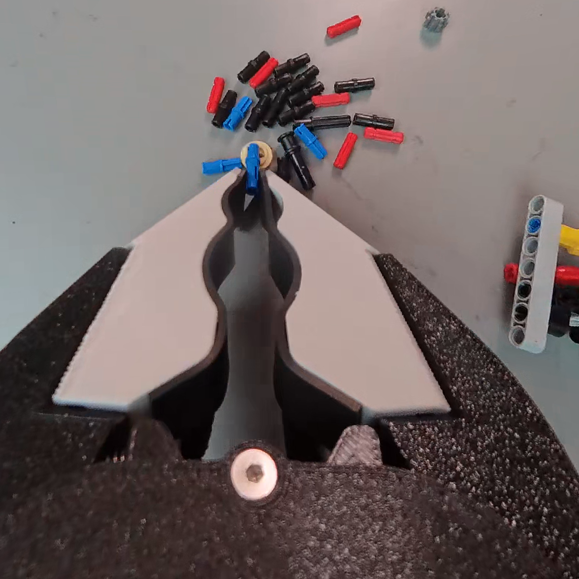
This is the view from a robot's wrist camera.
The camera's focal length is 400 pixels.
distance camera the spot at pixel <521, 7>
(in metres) It's 0.168 metres away.
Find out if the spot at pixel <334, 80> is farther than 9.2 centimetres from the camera Yes.
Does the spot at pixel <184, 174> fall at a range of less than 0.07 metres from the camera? No.
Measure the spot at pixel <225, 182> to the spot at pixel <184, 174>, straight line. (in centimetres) I get 4.4 centimetres.
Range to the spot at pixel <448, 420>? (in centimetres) Looks like 7.0 centimetres.
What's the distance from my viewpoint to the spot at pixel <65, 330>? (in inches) Looks like 3.0 inches.
